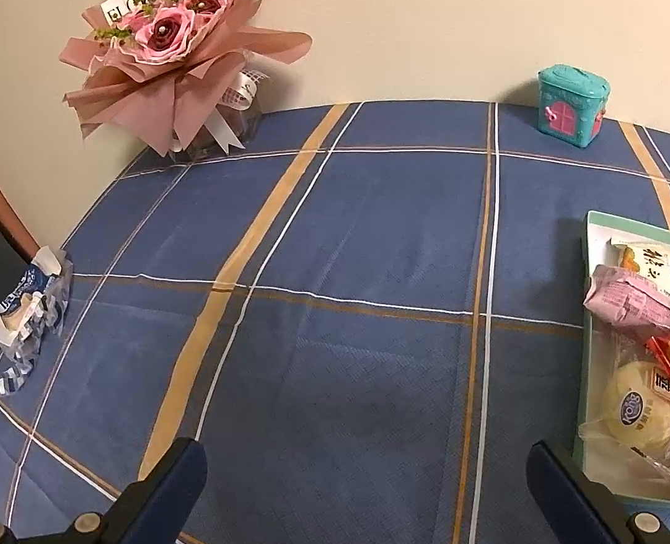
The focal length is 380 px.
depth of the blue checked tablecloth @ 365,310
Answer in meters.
Looks like 0.292 metres.

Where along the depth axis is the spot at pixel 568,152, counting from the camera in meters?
0.380 metres, roughly.

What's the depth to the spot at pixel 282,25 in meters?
The depth is 0.498 metres.

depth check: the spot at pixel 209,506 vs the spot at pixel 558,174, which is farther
That's the spot at pixel 558,174.

